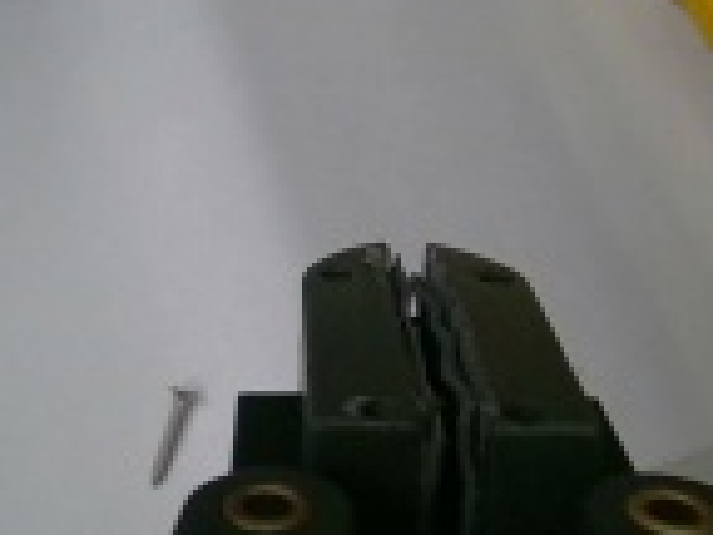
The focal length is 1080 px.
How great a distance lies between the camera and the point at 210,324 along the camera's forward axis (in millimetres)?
276

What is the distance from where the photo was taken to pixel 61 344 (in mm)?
279

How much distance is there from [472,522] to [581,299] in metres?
0.197

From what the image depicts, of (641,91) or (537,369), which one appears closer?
(537,369)

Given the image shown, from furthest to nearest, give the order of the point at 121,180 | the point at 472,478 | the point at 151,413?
the point at 121,180
the point at 151,413
the point at 472,478

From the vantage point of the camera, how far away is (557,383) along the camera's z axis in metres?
0.081

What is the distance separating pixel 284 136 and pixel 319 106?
13 millimetres

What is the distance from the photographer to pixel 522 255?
0.894 feet

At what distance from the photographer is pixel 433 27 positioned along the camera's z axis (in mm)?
301

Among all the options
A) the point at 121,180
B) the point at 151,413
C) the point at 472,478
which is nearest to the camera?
the point at 472,478

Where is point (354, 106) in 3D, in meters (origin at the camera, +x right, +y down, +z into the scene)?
(-0.001, -0.044, 0.295)

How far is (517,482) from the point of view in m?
0.074

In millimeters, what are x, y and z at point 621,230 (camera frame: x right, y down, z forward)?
(65, -9, 272)

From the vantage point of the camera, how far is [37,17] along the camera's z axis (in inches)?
12.63

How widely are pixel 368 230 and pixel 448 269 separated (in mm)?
177

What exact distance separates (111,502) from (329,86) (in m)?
0.125

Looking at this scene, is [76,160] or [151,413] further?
[76,160]

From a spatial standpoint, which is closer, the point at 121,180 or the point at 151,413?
the point at 151,413

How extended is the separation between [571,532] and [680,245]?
8.07 inches

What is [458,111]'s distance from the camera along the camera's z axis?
0.290 meters

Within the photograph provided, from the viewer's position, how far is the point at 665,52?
28.9 centimetres

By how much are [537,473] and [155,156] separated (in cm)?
23.7

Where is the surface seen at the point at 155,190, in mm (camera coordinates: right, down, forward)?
(-55, -21, 293)
